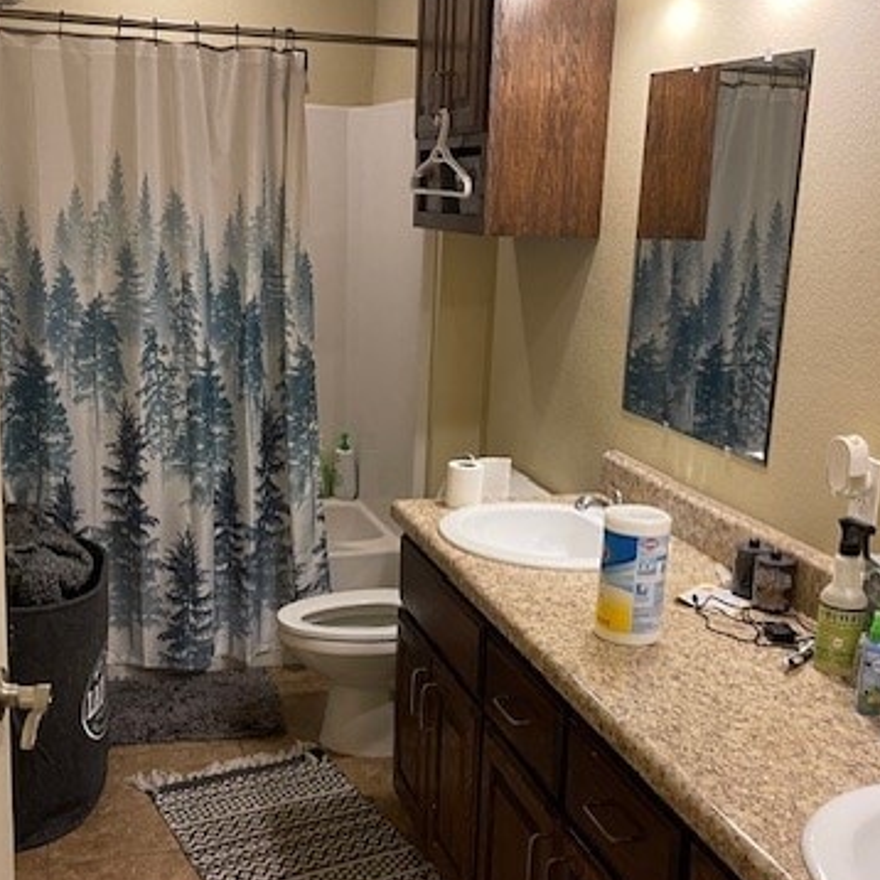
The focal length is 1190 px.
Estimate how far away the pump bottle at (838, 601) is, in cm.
174.6
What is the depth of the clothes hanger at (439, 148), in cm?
288.9
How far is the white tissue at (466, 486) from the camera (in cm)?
265.0
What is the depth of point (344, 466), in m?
4.367
